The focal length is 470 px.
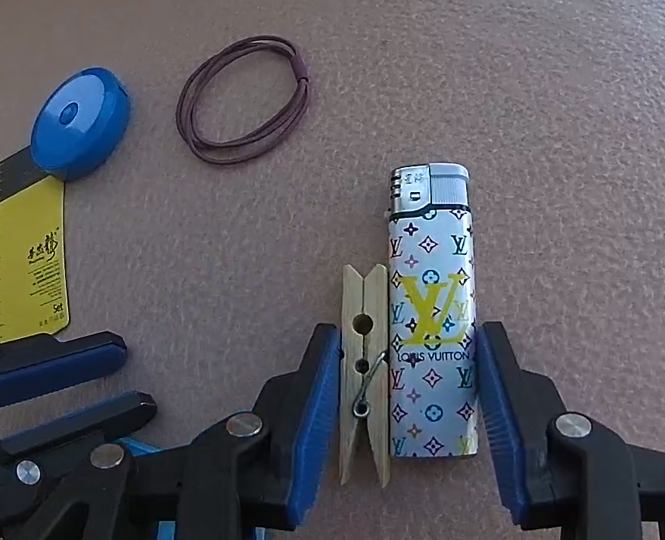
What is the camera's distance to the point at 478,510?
11.3 centimetres

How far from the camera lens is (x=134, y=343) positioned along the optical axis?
14.8 centimetres

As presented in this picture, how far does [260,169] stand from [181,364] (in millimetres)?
69

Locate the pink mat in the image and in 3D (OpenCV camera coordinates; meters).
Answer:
(632, 147), at (0.098, -0.039, 0.126)

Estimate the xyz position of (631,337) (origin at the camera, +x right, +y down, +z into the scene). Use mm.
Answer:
(84, 22, 114)

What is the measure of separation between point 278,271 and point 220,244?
0.02m

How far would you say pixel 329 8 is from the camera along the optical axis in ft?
0.55

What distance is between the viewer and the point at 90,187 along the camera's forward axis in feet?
0.56

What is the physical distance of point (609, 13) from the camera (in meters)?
0.14

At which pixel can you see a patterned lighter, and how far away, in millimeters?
[432, 321], 118 millimeters

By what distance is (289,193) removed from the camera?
14.8 centimetres

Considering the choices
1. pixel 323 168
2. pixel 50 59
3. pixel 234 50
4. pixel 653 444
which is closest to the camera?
pixel 653 444

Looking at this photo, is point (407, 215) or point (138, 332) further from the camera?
point (138, 332)

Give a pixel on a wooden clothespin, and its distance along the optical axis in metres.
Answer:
(365, 373), 0.124 metres

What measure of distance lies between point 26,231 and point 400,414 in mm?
169

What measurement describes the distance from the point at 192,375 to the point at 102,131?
3.88 inches

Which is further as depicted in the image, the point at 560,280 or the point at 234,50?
the point at 234,50

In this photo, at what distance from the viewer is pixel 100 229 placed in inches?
6.41

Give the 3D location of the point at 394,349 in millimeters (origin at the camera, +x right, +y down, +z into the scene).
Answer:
(16, 21, 120)

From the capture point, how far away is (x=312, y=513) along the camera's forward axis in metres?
0.12
